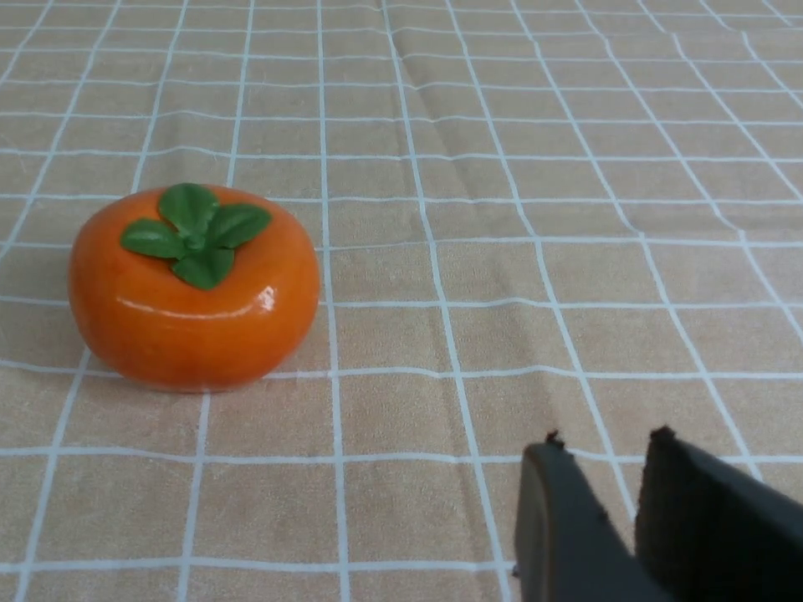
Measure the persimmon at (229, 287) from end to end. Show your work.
Real span ≈ 8.7 cm
Edge pixels: (69, 287), (319, 287)
Span in the image = 319 - 69 = 250 px
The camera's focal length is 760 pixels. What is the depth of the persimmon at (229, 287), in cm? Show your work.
Depth = focal length * real span / span in the image = 760 * 8.7 / 250 = 26.4 cm
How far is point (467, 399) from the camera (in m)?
0.29
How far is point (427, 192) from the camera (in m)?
0.39
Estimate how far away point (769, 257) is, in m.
0.35
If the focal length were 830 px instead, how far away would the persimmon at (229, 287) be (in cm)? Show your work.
Depth = focal length * real span / span in the image = 830 * 8.7 / 250 = 28.9 cm
